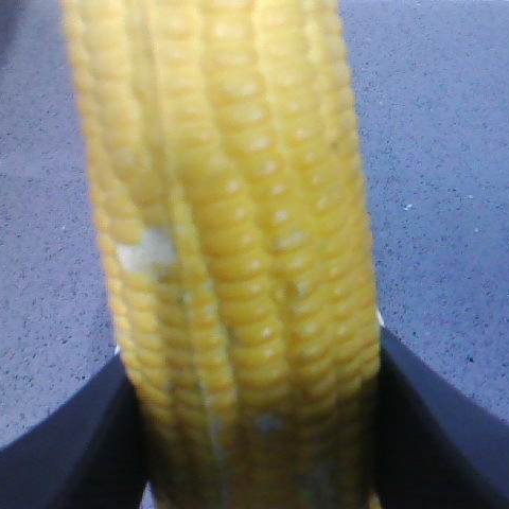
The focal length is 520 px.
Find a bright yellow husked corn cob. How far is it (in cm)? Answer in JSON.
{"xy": [216, 103], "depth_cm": 7.5}
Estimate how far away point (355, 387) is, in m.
0.095
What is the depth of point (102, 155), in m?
0.082
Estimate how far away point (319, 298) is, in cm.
8.7
